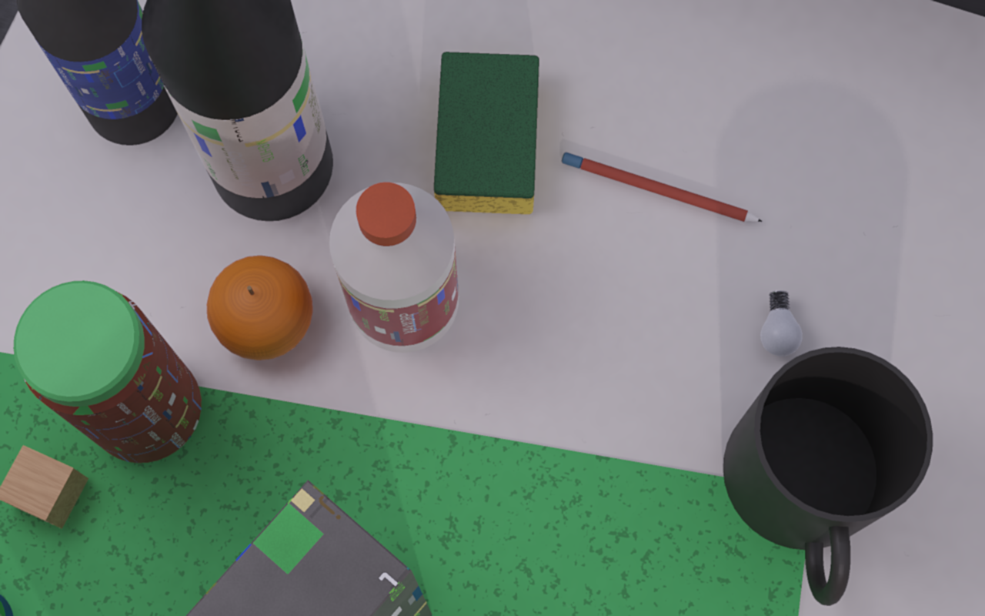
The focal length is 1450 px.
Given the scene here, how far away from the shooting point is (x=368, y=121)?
91.1 centimetres

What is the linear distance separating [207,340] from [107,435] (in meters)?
0.12

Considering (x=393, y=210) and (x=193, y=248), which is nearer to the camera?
(x=393, y=210)

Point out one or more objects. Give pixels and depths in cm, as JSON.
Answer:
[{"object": "jar", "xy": [107, 371], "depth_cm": 70.6}, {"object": "pen", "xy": [658, 188], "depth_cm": 89.0}]

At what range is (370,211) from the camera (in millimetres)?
731

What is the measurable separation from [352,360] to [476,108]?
170mm

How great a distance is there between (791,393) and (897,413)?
2.90 inches

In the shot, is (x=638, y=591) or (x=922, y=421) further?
(x=638, y=591)

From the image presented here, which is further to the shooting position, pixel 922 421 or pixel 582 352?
pixel 582 352

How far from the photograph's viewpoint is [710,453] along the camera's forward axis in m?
0.85

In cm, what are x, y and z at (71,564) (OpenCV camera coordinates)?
(-24.1, 14.6, 83.0)

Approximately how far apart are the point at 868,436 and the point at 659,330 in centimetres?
13.6

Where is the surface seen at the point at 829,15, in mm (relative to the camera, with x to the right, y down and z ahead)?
(217, -188, 932)

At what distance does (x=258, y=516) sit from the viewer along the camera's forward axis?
0.84 m

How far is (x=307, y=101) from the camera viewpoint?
0.79m

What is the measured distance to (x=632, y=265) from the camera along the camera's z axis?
883 mm

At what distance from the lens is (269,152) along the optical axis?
79.6 centimetres

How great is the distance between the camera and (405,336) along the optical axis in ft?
2.73
